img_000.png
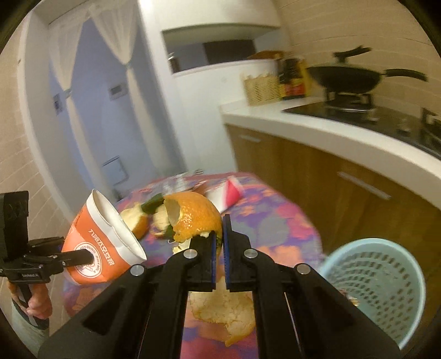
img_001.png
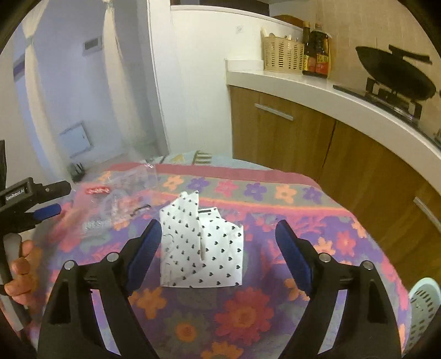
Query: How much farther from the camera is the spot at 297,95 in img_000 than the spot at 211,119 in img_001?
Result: 22.3 centimetres
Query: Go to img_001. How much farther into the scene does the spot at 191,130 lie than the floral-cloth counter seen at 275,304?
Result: 46.1 centimetres
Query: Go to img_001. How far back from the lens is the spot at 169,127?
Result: 51.5 centimetres
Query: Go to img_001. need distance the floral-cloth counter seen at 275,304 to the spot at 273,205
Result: 10.9 centimetres
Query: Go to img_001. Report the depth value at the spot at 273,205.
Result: 18.7 centimetres
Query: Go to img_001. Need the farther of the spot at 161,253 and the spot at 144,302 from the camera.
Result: The spot at 161,253
